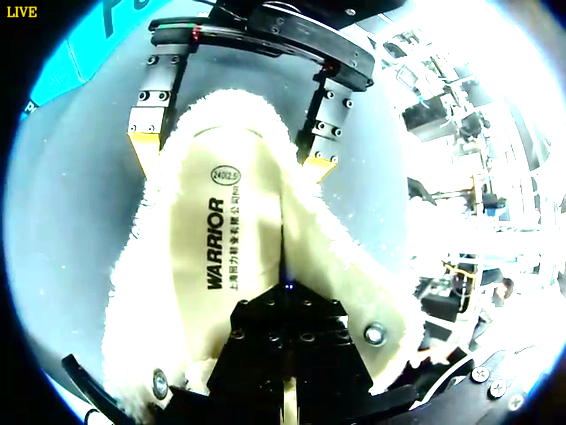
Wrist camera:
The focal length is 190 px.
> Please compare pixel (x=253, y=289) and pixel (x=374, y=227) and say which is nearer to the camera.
pixel (x=253, y=289)
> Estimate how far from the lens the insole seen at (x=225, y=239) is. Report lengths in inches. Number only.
3.9
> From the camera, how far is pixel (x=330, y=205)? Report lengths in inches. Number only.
6.3
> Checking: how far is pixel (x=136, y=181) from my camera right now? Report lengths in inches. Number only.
3.7
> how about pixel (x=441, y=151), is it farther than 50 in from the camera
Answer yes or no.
Yes.
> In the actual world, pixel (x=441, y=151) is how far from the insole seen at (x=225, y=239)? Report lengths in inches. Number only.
133.4
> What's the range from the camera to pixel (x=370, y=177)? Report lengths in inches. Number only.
7.6
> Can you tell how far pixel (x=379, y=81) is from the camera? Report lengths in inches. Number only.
9.6
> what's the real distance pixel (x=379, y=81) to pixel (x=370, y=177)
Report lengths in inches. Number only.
8.7
